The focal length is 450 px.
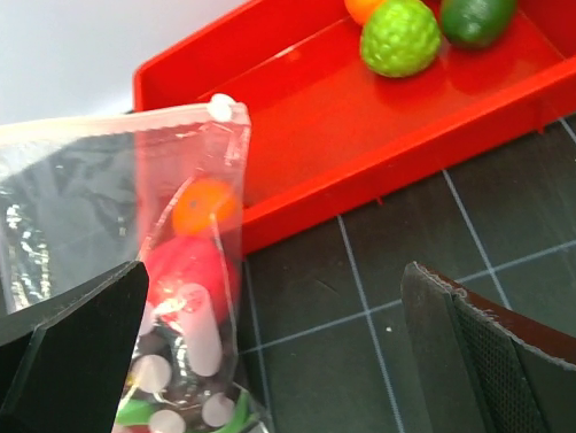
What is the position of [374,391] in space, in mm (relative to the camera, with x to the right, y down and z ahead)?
(68, 136, 349)

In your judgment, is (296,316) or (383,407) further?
(296,316)

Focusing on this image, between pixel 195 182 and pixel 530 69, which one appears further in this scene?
pixel 530 69

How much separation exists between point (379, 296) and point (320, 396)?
0.313ft

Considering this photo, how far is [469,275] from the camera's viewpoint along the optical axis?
1.180 feet

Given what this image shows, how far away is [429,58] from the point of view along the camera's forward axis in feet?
1.443

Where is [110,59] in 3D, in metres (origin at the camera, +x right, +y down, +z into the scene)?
(-0.246, -0.218, 0.620)

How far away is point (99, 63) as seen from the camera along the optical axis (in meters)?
0.621

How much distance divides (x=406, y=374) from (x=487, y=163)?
0.195 metres

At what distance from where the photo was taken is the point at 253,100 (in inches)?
21.88

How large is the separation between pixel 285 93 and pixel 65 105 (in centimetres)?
35.2

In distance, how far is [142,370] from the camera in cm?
30.8

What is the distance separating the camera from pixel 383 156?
13.88 inches

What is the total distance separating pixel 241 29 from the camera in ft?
1.749

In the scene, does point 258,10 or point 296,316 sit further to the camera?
point 258,10

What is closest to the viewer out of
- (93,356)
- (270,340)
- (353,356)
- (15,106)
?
(93,356)

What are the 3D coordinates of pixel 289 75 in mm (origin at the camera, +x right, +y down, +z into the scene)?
(2, -171, 549)

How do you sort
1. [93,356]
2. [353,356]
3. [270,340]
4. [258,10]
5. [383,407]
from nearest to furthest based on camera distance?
[93,356] → [383,407] → [353,356] → [270,340] → [258,10]

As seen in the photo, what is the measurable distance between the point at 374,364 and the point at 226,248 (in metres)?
0.150

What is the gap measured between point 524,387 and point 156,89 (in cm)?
56.3

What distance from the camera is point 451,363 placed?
4.30 inches

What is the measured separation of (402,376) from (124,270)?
275mm

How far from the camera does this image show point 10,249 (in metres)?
0.342
